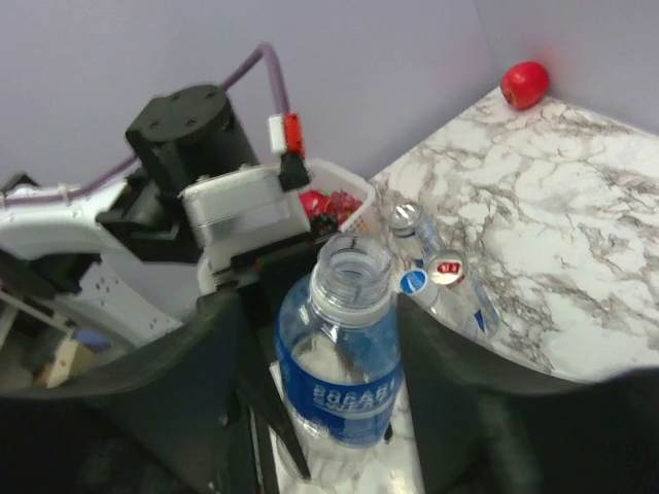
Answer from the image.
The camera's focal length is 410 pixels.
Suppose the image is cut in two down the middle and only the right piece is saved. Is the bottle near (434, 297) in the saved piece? yes
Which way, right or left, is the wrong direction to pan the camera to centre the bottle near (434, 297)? left
